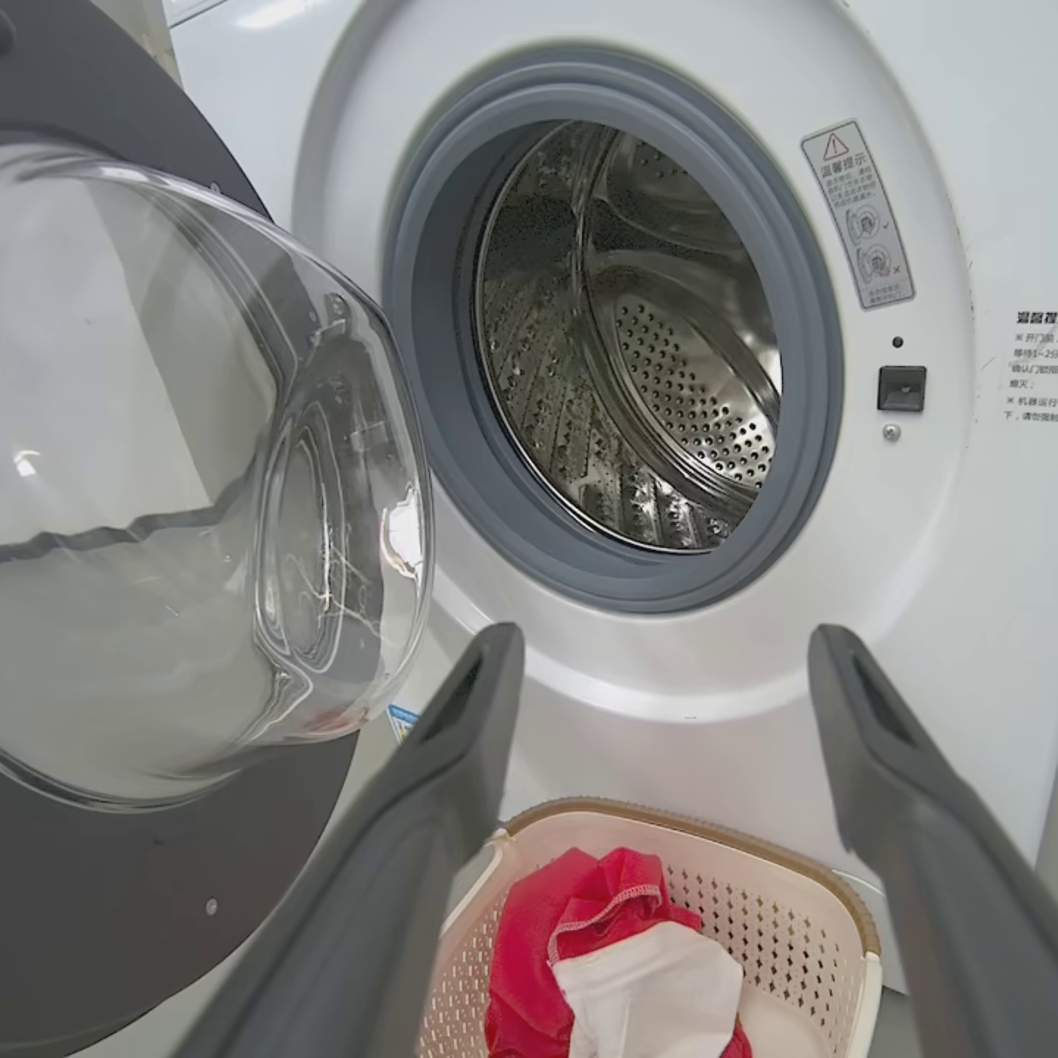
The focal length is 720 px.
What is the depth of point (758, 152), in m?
0.342
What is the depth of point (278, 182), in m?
0.480
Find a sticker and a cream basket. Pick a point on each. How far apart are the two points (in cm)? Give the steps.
Sticker: at (836, 149), depth ~ 32.0 cm
Cream basket: at (778, 905), depth ~ 48.9 cm
Offset across the image ~ 43.0 cm
Depth offset = 48.9 - 32.0 = 16.9 cm
Total distance = sqrt(offset across the image**2 + depth offset**2) = sqrt(43.0**2 + 16.9**2) = 46.2 cm
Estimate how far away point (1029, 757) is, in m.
0.371
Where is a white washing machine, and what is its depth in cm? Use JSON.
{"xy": [673, 406], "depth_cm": 78.5}
